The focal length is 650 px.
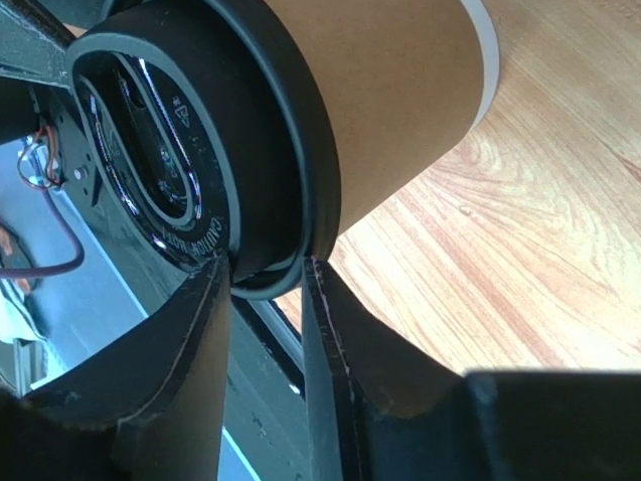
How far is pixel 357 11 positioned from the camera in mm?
154

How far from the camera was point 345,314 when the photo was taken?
107mm

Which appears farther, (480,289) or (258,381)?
(258,381)

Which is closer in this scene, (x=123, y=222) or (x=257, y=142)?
(x=257, y=142)

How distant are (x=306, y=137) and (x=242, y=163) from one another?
0.014 m

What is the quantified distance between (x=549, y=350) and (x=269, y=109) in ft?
0.481

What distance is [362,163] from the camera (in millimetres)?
149

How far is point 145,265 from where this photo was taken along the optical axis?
1.521ft

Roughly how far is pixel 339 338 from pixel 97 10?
0.144 metres

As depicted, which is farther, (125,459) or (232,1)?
(232,1)

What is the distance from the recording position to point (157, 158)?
6.34 inches

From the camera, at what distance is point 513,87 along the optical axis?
198mm

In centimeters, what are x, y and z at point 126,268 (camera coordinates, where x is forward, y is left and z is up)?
(49.1, 15.0, -2.1)

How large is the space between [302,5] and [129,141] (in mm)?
56

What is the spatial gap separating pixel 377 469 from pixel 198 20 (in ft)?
0.362

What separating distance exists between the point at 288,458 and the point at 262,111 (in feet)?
1.064

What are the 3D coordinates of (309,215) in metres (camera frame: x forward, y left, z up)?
(0.140, 0.003, 0.006)

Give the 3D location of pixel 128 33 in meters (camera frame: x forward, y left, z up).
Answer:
(0.135, 0.042, 0.045)

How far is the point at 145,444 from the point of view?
0.054 m

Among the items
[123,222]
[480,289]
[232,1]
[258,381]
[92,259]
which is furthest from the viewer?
[92,259]

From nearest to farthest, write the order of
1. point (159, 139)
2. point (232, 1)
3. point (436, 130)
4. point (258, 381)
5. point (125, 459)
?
point (125, 459) → point (232, 1) → point (159, 139) → point (436, 130) → point (258, 381)

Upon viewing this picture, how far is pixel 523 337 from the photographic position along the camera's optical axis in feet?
0.781

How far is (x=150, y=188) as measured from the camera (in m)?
0.165
